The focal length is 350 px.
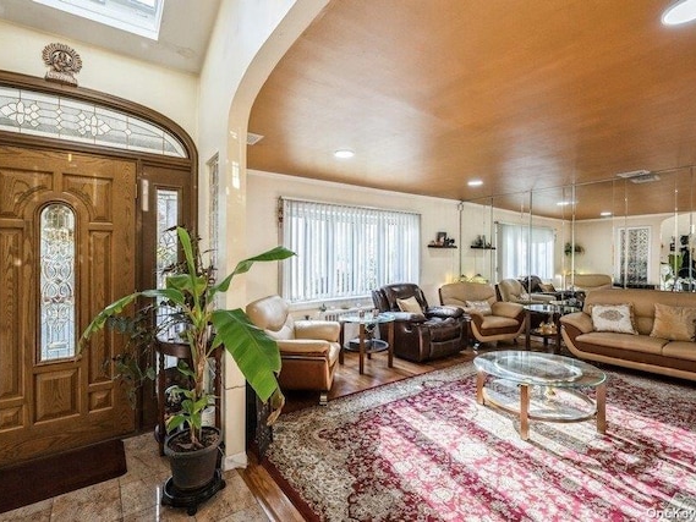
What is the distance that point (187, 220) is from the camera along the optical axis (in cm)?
290

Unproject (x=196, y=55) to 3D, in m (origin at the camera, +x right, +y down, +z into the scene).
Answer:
(-1.15, -1.56, 2.68)

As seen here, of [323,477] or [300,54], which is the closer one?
[300,54]

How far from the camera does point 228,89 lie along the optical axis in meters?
2.16

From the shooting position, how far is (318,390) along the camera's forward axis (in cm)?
330

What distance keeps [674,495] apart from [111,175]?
4.16 meters

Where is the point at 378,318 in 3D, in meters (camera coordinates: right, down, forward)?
(0.37, 0.70, 4.34)

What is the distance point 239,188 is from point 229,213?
0.17m

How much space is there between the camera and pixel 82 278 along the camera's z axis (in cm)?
249

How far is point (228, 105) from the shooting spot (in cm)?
217

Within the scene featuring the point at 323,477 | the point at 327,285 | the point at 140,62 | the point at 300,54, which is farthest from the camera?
the point at 327,285

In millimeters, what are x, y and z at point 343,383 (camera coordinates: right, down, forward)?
(-52, 1303, 3771)

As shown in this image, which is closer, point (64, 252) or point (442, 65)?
point (442, 65)

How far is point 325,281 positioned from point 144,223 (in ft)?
8.59

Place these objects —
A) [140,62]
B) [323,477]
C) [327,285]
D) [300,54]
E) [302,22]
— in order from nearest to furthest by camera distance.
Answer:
[302,22], [300,54], [323,477], [140,62], [327,285]

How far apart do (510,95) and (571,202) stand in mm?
4289

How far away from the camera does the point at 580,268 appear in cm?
665

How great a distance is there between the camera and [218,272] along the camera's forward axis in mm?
2357

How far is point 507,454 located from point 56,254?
3.40 metres

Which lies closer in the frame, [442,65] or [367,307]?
[442,65]

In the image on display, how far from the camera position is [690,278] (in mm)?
5127

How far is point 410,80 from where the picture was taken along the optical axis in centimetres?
211

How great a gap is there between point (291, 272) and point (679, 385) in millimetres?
4452
